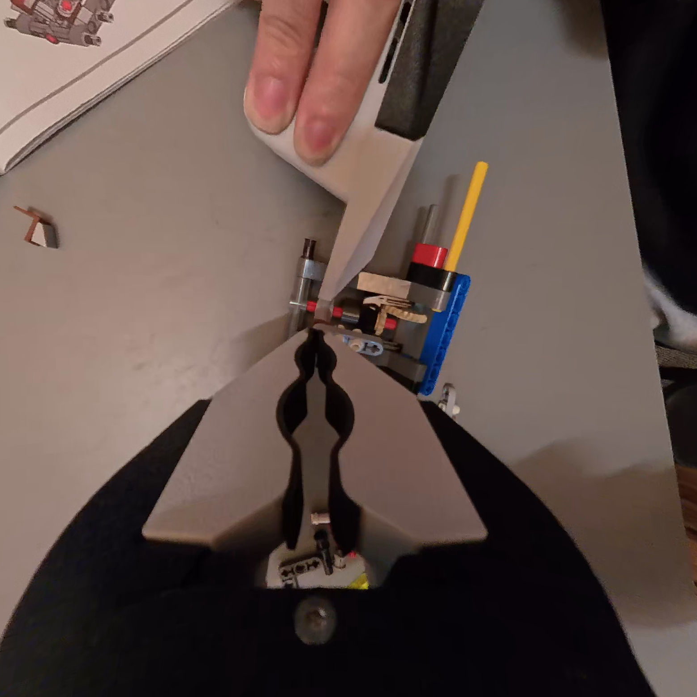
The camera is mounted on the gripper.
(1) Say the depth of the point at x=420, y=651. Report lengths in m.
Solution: It's about 0.045 m away.
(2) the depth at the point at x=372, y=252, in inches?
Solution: That's 5.7 in.
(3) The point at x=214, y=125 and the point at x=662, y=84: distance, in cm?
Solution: It comes to 22.7 cm.
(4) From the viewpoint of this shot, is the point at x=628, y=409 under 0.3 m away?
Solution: yes
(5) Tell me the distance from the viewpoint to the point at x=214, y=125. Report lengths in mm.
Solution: Maybe 159 mm.
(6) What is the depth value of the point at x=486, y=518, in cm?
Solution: I'd estimate 6.8 cm.
